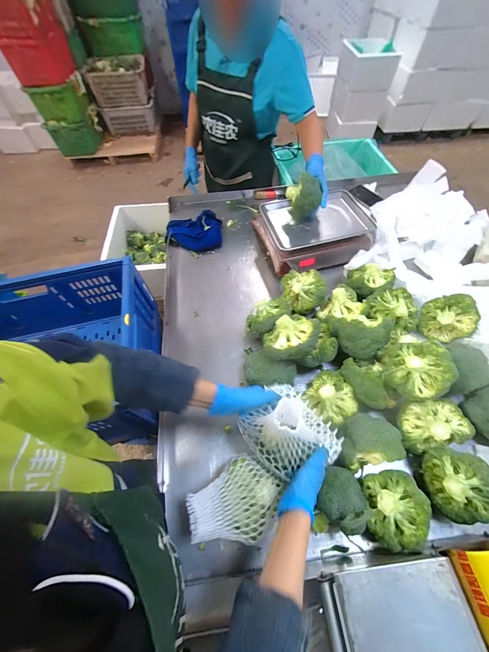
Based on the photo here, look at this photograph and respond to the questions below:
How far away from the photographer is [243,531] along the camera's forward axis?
17.30 inches

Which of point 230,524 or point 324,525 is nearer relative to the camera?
point 230,524

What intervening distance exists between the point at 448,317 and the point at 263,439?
56.0cm

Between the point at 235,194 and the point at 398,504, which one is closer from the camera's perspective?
the point at 398,504

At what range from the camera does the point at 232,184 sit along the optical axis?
3.911 feet

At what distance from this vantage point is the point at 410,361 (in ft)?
1.75

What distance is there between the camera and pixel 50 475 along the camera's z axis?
23.0 centimetres

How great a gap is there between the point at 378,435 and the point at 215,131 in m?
1.21

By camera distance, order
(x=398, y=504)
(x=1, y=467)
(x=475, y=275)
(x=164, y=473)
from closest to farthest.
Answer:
1. (x=1, y=467)
2. (x=398, y=504)
3. (x=164, y=473)
4. (x=475, y=275)

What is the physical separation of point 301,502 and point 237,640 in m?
0.17

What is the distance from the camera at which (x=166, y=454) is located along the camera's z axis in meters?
0.60

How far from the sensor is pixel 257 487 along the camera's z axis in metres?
0.46

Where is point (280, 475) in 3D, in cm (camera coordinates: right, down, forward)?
(6.6, 27.3, 47.0)

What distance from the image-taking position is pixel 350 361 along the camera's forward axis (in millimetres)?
609

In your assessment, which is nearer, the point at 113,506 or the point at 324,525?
the point at 113,506

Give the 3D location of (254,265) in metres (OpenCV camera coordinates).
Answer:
(0.037, -0.218, 0.930)

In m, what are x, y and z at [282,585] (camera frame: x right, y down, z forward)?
(0.046, 0.317, 0.315)

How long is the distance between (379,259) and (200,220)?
65.9 cm

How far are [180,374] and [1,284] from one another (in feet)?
1.88

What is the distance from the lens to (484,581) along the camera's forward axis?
0.39 meters

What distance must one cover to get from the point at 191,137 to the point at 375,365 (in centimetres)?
127.2

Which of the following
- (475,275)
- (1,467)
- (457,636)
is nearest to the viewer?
(1,467)

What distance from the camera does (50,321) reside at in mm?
768
